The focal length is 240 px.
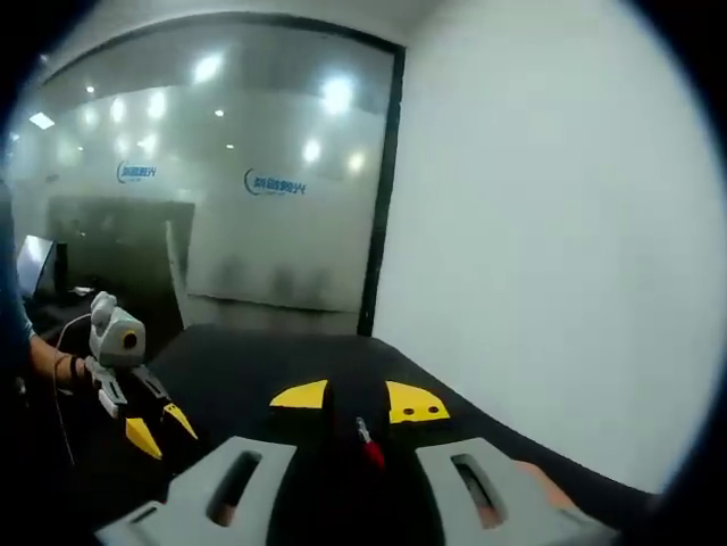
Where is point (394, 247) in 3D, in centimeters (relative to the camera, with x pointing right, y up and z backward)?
(12.3, 8.9, -87.5)

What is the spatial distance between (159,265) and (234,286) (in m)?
0.341

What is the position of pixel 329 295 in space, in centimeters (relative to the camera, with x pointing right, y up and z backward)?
(-12.4, -9.3, -94.7)

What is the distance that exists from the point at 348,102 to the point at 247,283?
0.896m

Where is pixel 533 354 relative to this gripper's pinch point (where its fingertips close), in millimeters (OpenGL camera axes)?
(298, -93, -204)

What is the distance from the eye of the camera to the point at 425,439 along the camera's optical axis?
62 millimetres

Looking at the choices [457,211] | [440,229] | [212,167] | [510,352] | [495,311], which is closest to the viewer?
[510,352]

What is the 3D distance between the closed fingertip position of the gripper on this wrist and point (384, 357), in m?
0.604

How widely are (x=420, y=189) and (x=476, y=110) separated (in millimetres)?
328

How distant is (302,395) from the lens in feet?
0.288

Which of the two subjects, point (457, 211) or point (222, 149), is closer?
point (457, 211)

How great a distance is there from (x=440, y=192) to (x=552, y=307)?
1.514 feet

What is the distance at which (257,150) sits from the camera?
793mm

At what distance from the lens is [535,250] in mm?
361

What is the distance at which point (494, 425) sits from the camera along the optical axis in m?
0.337

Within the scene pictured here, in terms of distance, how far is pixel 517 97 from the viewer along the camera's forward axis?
1.208ft

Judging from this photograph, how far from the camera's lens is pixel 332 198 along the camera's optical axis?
3.003 ft

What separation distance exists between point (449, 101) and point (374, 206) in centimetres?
52.5

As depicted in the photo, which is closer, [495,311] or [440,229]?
[495,311]

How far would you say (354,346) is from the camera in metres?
0.767

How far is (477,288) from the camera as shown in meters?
0.493

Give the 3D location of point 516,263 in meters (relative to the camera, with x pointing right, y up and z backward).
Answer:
(0.305, 0.016, -0.402)

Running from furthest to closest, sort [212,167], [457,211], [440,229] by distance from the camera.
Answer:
[212,167] > [440,229] > [457,211]

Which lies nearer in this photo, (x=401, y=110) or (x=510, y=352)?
(x=510, y=352)

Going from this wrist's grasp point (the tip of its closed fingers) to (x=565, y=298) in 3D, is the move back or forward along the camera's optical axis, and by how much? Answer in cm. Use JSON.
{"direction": "forward", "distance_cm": 16.4}

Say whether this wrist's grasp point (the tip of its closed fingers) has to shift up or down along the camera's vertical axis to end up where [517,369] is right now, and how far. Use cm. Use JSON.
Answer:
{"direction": "down", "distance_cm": 12.9}

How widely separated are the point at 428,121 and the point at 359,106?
382 millimetres
